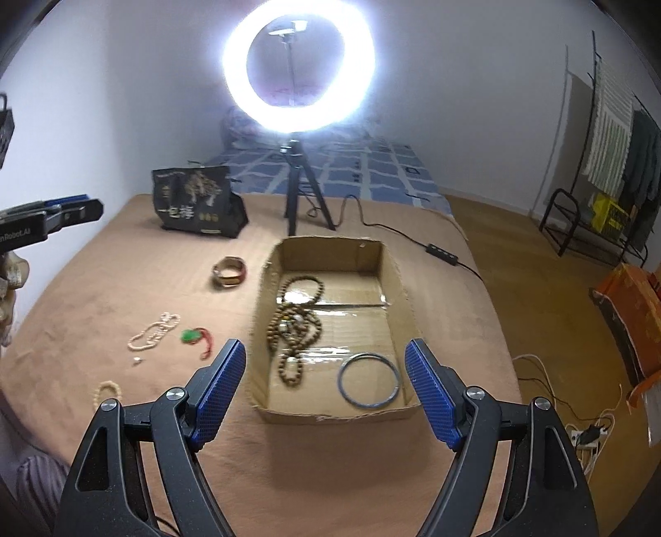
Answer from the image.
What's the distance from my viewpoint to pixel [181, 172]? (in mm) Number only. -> 434
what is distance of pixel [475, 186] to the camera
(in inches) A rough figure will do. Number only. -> 59
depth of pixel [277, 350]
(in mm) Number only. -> 295
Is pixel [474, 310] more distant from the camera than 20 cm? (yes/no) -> Yes.
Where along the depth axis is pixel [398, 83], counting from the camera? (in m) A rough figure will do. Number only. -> 1.17
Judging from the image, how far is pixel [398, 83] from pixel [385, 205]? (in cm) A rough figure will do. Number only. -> 116
